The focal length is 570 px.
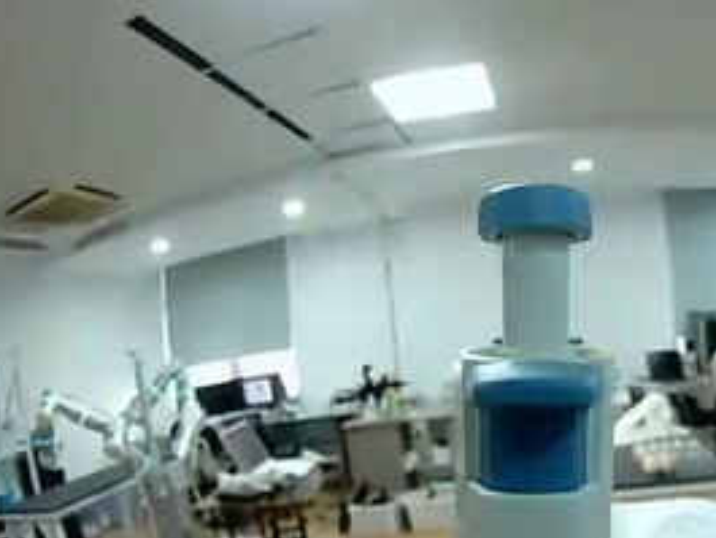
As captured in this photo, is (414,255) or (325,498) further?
(414,255)

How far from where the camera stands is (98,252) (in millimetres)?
4824

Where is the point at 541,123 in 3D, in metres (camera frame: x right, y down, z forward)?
(1.136, -1.012, 3.619)

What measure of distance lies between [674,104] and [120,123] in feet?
10.47

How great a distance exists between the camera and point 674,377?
4445mm

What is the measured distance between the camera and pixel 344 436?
12.856ft

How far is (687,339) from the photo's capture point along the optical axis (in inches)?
184.02

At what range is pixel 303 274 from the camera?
584.6 centimetres

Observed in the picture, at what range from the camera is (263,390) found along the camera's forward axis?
18.520 ft

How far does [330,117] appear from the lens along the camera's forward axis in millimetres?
3376

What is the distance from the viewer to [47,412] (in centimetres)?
238.5

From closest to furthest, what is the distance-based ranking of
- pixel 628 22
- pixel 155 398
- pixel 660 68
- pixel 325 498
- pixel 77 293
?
pixel 628 22 → pixel 660 68 → pixel 155 398 → pixel 325 498 → pixel 77 293

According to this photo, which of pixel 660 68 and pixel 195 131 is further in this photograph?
pixel 195 131

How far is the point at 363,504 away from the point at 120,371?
3.31 meters

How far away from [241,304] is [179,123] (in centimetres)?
324.5

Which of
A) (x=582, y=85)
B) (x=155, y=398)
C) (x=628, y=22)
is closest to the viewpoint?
(x=628, y=22)

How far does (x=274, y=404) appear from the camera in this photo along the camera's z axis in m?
5.58

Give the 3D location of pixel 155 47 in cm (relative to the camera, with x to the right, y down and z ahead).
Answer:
(-91.1, -98.4, 224.4)

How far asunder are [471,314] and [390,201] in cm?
129.4

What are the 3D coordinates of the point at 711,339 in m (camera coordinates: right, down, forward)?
(3.134, 0.509, 4.424)

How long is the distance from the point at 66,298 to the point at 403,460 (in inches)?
144.78

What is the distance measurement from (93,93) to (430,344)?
12.505ft

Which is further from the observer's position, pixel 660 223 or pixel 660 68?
pixel 660 223
